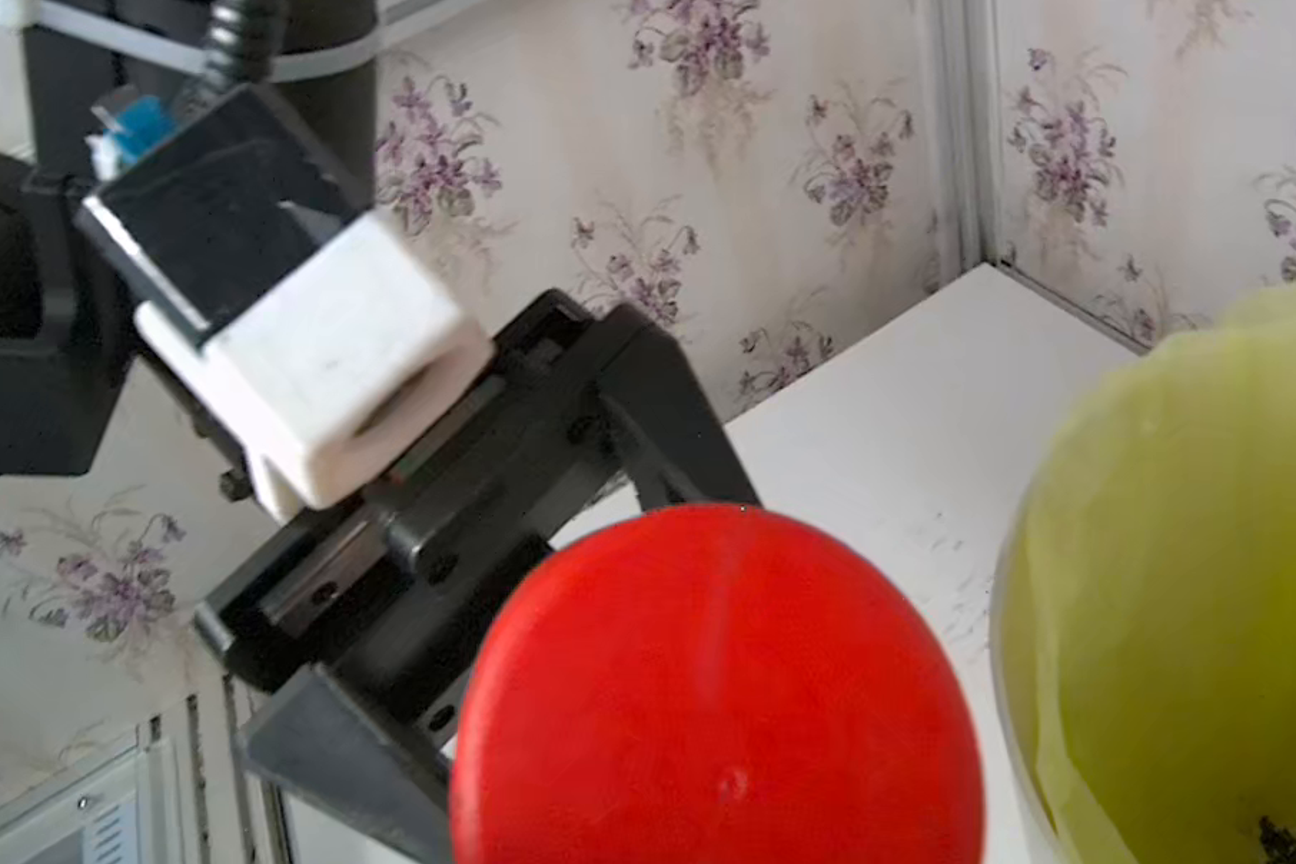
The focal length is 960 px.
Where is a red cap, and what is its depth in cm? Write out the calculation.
Position in the image: (720, 768)
Opposite edges: (452, 783), (982, 833)
Size in the image = sqrt((982 - 452)**2 + (833 - 783)**2) = 532 px
Real size ~ 6.2 cm
Depth = focal length * real size / size in the image = 960 * 6.2 / 532 = 11.2 cm
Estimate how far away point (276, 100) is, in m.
0.137
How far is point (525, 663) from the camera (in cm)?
11.4
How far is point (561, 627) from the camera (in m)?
0.115
